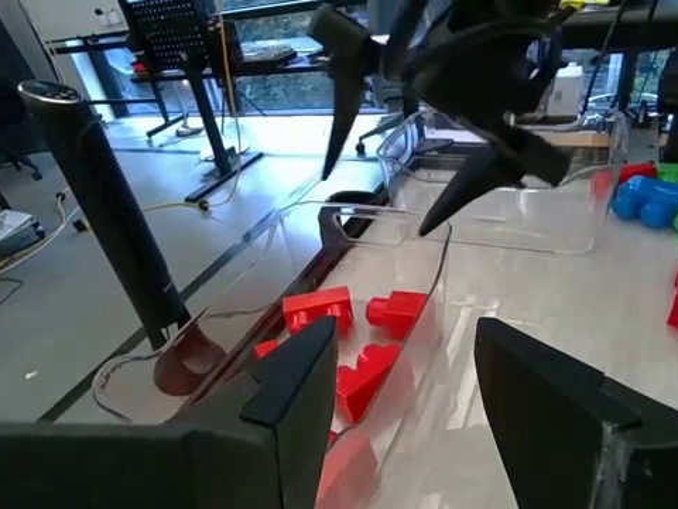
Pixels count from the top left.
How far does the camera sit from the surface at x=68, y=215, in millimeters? 3020 millimeters
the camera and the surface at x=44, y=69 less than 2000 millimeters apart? no
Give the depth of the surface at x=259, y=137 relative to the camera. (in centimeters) 356.6 centimeters
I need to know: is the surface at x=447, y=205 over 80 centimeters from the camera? no
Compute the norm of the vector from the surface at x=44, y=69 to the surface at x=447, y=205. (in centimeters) 428.0 centimeters
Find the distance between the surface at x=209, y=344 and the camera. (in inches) 16.0 inches
